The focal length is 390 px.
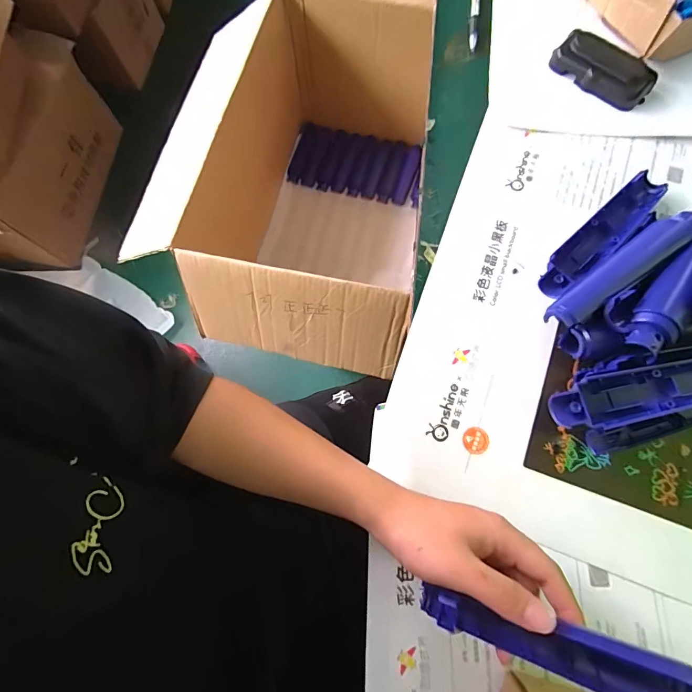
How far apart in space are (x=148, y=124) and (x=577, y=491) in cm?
161.4

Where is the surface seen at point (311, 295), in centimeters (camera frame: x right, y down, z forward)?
(-4.8, -7.1, 55.1)

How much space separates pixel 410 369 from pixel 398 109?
82.8 cm

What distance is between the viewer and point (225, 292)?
58.2cm

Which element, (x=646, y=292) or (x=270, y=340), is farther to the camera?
(x=270, y=340)

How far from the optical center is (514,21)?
0.655 meters

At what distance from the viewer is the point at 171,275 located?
4.040 ft

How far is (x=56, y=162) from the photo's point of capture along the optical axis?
1.185 meters

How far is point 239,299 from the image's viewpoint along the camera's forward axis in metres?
0.589

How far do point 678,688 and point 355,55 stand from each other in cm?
100.6

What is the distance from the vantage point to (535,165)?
0.418m

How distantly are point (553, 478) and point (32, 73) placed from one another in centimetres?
159.1

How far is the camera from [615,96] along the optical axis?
1.410 ft

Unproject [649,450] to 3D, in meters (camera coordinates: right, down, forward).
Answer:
(0.258, 0.089, 0.333)

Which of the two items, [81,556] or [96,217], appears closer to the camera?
[81,556]

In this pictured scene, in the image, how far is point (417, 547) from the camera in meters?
0.253

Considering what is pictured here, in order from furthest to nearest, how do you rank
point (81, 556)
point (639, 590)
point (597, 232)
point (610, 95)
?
point (610, 95) → point (597, 232) → point (639, 590) → point (81, 556)

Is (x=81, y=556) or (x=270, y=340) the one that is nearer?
(x=81, y=556)

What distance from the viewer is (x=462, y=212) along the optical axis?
15.78 inches

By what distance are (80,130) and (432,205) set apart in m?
1.298

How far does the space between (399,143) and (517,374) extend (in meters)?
0.801

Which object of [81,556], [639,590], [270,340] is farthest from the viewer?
[270,340]

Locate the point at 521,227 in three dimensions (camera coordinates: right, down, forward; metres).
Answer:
(0.177, -0.119, 0.394)
